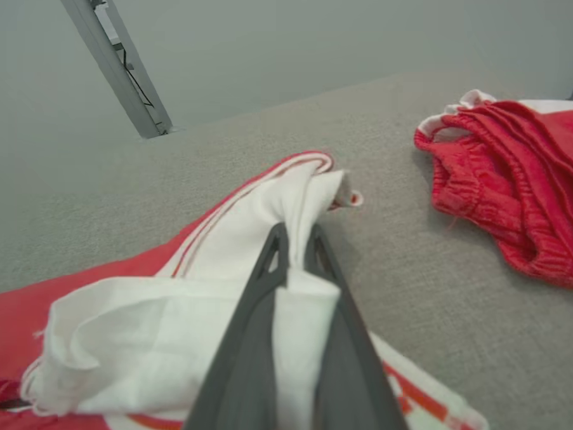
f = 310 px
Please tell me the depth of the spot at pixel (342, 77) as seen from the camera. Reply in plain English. 63.5 centimeters or so.
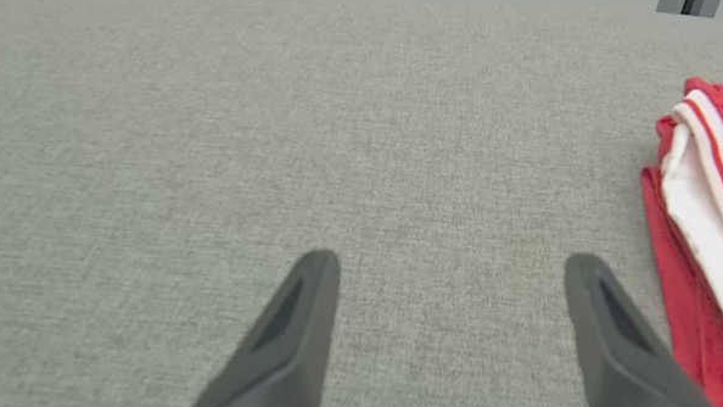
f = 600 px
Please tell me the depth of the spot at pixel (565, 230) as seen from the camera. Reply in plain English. 19.3 centimeters or so.
